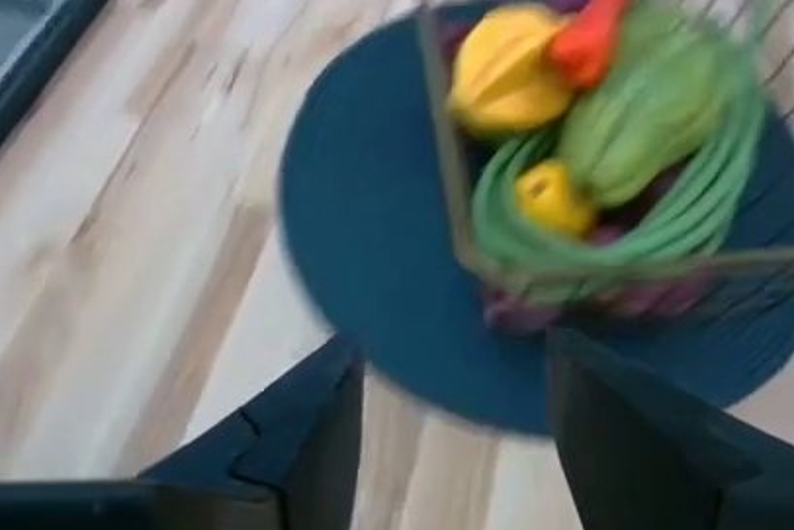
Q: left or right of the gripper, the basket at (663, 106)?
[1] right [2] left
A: [1]
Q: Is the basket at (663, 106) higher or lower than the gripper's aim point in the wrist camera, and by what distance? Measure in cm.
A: 1.5 cm up.
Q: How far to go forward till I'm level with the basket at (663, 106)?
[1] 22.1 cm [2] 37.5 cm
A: [1]
